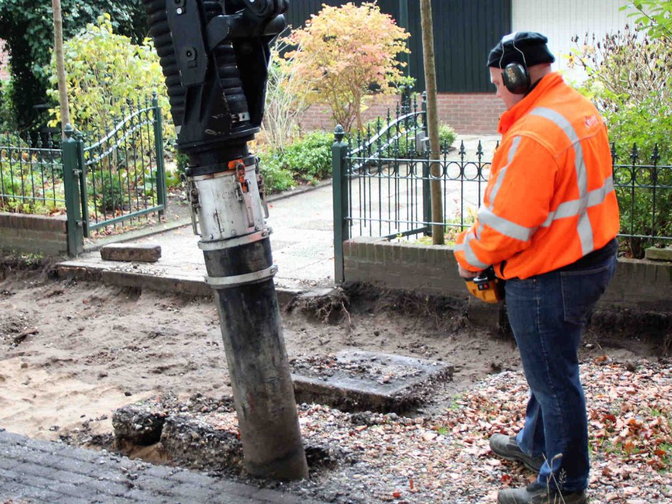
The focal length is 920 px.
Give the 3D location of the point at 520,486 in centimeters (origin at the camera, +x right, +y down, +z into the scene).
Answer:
(88, 111, 442)

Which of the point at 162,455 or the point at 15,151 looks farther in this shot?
the point at 15,151

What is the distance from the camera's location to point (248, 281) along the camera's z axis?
4.20m

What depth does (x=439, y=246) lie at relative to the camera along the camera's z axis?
7.55 metres

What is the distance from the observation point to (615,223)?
400 cm

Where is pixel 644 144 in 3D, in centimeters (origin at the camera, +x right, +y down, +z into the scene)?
(234, -81, 709)

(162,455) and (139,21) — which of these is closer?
(162,455)

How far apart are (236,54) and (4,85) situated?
16.1m

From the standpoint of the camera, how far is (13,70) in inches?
717

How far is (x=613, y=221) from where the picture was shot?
399 centimetres

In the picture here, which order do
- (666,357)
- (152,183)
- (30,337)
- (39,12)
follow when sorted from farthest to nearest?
1. (39,12)
2. (152,183)
3. (30,337)
4. (666,357)

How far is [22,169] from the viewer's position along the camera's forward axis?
980 cm

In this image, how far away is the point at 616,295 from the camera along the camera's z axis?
689 centimetres

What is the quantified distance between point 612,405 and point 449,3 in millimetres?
14995

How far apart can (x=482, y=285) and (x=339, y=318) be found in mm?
3716

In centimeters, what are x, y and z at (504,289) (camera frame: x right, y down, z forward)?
(75, 17, 413)

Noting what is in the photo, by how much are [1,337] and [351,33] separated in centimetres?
938

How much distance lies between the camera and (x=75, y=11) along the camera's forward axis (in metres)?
16.4

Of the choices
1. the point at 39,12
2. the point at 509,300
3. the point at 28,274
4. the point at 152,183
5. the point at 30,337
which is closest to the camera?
the point at 509,300

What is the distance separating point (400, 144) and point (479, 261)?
10.1m

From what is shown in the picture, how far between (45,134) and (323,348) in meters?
11.8

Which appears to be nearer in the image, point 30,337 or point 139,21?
point 30,337

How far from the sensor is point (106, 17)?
52.2 ft
